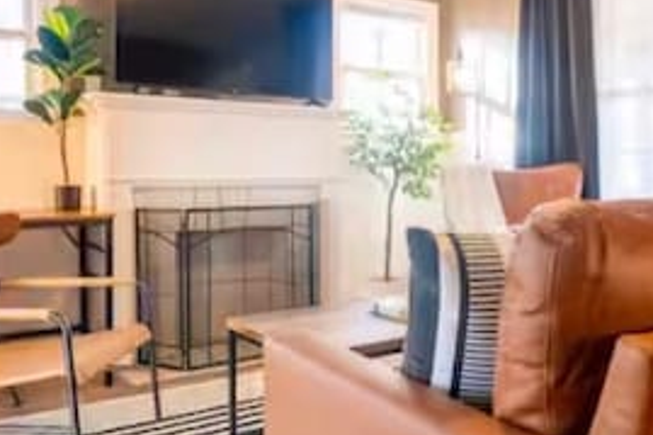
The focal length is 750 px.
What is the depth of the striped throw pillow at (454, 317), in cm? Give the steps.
Edges: (465, 232), (452, 397)
Physical size: about 27.9 cm
Size in the image = sqrt((465 - 452)^2 + (397 - 232)^2) = 166 px
Distance = focal length * physical size / size in the image = 750 * 27.9 / 166 = 126.1 cm
